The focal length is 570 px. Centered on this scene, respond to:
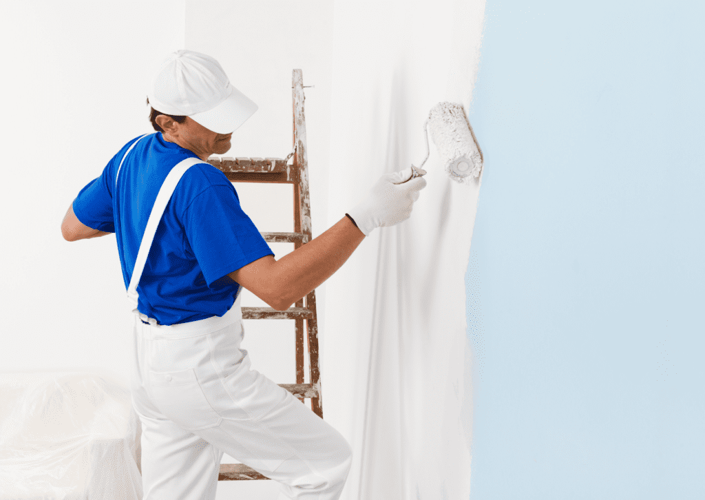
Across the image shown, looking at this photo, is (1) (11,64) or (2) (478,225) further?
(1) (11,64)

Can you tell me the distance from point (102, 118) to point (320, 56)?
51.1 inches

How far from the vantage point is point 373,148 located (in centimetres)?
182

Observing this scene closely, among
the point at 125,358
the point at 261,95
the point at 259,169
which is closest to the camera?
the point at 259,169

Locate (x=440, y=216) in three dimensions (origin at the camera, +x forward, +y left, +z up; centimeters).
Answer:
(112, -17, 7)

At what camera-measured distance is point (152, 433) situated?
4.58ft

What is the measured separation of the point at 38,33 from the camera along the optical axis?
3020 mm

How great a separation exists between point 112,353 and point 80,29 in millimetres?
1768

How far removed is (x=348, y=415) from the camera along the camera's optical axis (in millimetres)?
2145

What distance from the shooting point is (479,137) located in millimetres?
913

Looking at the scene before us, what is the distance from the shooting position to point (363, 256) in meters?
1.99

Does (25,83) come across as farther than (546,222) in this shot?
Yes

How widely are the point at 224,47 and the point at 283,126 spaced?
1.41 feet

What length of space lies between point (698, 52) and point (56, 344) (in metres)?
3.42

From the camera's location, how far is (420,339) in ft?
4.12

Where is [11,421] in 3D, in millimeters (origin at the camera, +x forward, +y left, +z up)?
(2689, 1601, -803)

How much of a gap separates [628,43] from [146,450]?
136 cm

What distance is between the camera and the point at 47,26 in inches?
119

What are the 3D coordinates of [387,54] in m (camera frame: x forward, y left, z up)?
(1.61, -0.10, 0.55)

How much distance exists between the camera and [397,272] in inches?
58.9

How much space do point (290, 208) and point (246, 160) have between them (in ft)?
2.91

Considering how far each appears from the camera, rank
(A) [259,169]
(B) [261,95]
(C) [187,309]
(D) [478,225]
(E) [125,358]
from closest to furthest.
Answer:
(D) [478,225], (C) [187,309], (A) [259,169], (B) [261,95], (E) [125,358]
